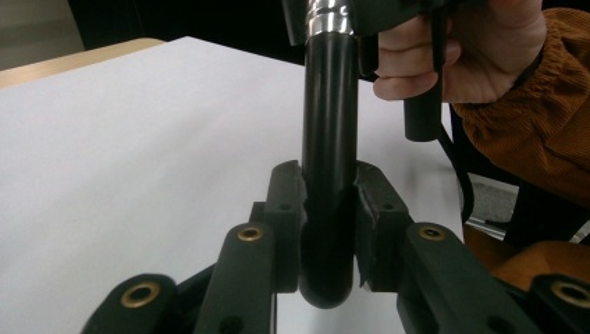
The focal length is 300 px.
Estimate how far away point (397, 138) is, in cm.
37.6
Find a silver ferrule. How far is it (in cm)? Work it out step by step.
Position in the image: (337, 17)
Endpoints: (307, 20), (348, 15)
Size in the image = sqrt((348 - 307)^2 + (20 - 15)^2) = 41 px
Physical size ≈ 1.2 cm
Depth = focal length * physical size / size in the image = 300 * 1.2 / 41 = 8.8 cm
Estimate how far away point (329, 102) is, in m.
0.082
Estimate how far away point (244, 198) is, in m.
0.252
